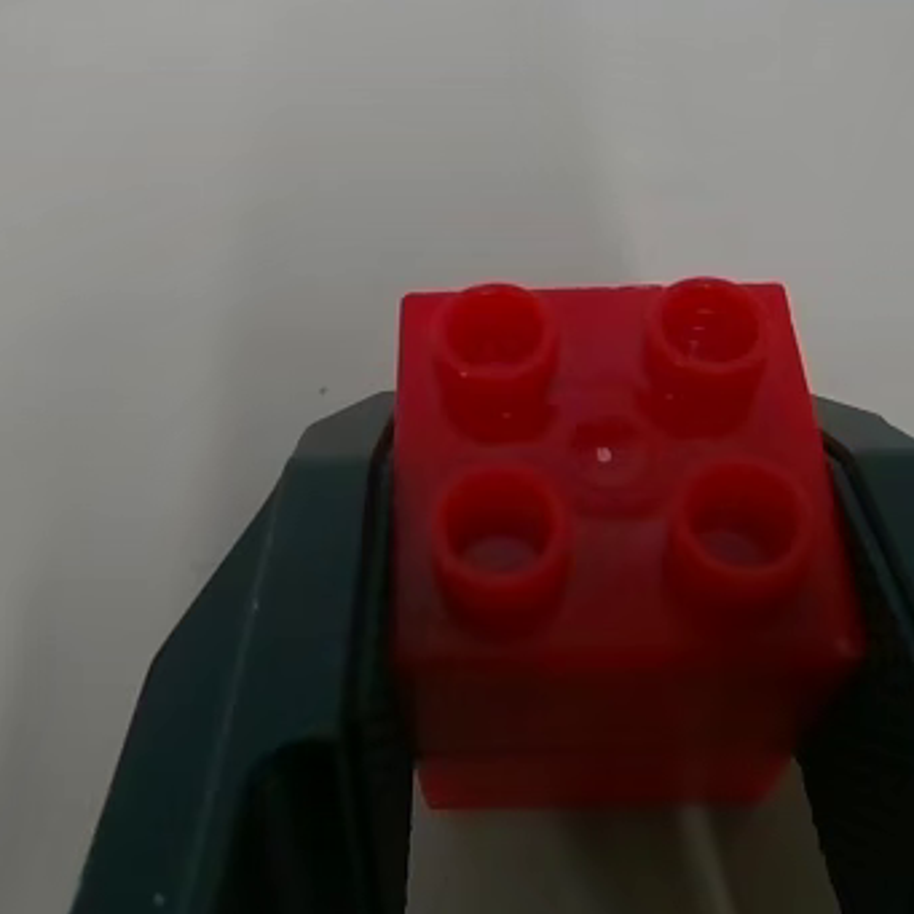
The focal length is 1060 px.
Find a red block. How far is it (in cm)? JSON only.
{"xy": [631, 620], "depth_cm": 6.7}
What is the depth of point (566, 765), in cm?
7.9
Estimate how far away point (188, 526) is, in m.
0.108
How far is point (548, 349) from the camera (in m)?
0.073
